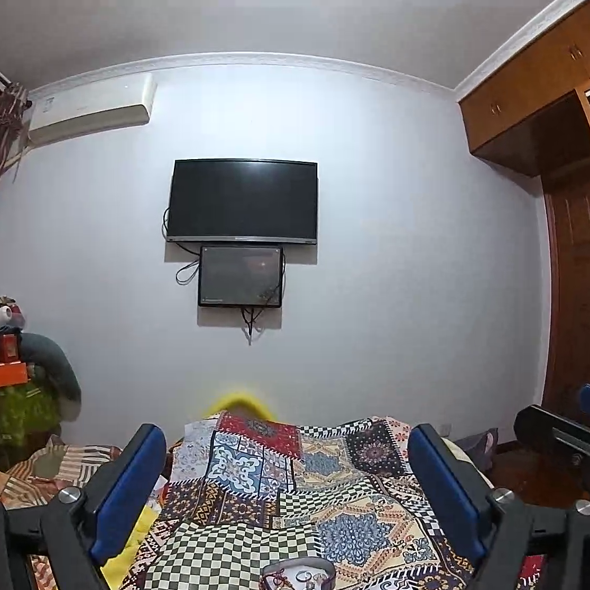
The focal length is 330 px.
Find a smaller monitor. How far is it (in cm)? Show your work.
Pixel: (241, 275)
Edge pixels: (198, 279), (284, 279)
Size in pixels = 284 − 198 = 86 px
Real size ≈ 40.5 cm
Depth = focal length × real size / size in pixels = 330 × 40.5 / 86 = 155.4 cm
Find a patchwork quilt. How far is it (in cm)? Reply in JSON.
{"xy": [286, 506], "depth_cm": 61.9}
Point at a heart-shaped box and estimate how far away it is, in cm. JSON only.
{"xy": [297, 587], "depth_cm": 34.2}
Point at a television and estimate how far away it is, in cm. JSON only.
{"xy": [243, 200], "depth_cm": 146.8}
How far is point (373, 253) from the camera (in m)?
1.633
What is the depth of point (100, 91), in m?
1.226
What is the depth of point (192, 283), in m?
1.545
